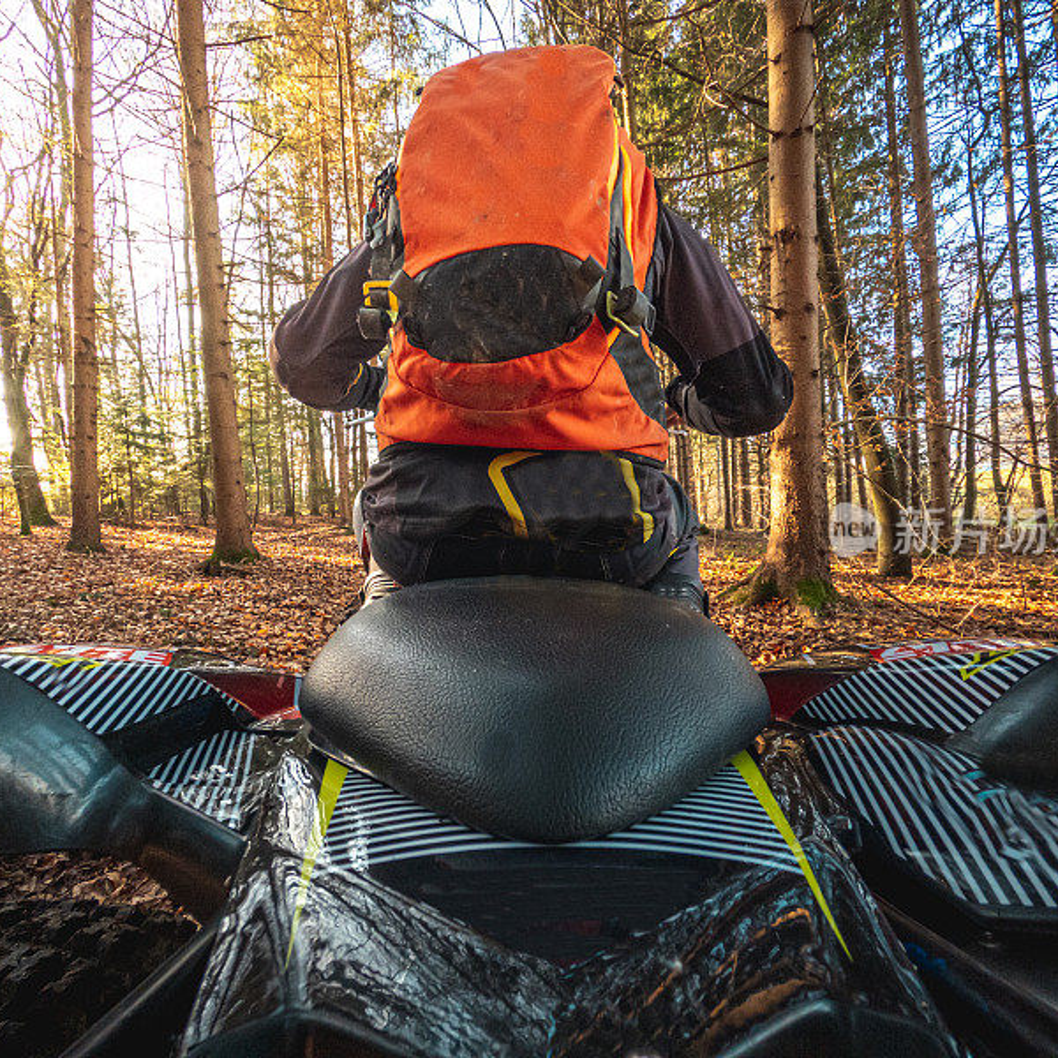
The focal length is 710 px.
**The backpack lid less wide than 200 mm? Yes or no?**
no

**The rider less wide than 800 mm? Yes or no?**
yes

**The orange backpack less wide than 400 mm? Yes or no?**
yes

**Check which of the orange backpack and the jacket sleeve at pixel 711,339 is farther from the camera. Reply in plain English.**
The jacket sleeve is more distant.

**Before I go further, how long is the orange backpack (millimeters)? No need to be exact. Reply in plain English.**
Best guess, 443 mm.

